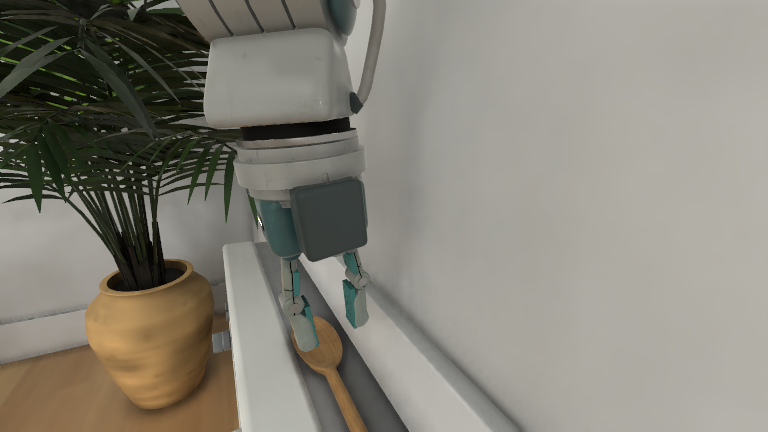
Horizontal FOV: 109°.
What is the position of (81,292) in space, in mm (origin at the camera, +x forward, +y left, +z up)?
(996, 1083, -274)

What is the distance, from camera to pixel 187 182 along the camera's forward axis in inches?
41.84

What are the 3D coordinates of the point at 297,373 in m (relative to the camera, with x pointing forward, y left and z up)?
(0.262, 0.082, -0.149)

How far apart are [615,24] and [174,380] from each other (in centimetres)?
111.6

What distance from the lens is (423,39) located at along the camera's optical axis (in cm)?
18.3

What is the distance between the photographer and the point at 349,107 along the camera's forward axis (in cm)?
13.7

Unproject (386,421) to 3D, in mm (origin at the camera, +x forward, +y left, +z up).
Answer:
(229, -2, -169)

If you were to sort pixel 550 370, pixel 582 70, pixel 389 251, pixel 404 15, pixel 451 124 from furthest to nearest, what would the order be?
pixel 389 251
pixel 404 15
pixel 451 124
pixel 550 370
pixel 582 70

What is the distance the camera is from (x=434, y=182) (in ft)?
0.61

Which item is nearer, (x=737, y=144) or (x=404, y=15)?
(x=737, y=144)

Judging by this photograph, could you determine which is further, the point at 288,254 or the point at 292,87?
the point at 288,254

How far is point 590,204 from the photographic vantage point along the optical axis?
0.359 feet

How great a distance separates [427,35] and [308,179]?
0.423ft

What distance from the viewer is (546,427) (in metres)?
0.13

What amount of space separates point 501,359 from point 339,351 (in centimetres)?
18.4

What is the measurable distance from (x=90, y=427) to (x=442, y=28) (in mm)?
1252

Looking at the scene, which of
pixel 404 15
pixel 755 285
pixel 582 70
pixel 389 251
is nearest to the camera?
pixel 755 285

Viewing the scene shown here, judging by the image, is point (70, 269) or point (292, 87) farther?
point (70, 269)

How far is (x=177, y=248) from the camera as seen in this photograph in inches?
43.65

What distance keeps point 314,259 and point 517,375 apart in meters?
0.12

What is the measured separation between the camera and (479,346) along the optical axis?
16.5cm

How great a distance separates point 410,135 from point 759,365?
183mm

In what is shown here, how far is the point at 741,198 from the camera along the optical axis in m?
0.08
